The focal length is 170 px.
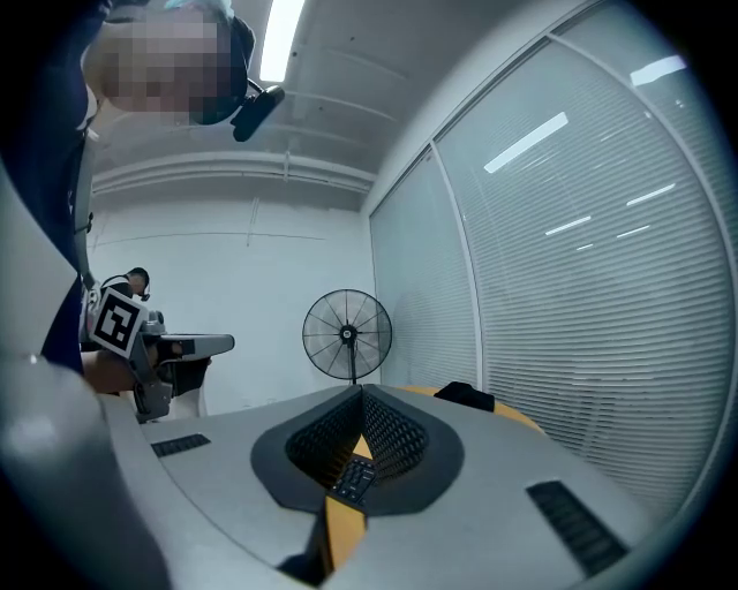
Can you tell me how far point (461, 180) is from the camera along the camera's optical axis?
0.850m

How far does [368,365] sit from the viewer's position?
140.0 cm

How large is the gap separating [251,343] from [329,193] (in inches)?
78.76

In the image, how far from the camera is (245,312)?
1.459 metres

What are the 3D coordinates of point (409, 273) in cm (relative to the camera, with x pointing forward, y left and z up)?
(132.0, -31.3, 16.5)

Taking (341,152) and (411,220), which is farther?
(341,152)

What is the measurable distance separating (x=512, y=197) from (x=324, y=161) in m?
1.748

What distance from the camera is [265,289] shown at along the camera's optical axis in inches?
62.01

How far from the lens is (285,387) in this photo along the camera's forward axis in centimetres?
145.4

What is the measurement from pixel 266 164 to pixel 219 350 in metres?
1.993

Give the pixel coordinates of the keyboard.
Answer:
[352, 475]

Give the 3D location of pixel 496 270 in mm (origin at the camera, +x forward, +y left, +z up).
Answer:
(713, -599, 117)

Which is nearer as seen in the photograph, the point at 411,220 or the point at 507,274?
the point at 507,274

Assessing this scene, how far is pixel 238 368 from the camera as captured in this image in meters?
1.336

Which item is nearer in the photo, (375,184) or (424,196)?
(424,196)

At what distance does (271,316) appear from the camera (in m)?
1.547

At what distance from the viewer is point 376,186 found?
1.838 m

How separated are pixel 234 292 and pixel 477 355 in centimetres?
201.1
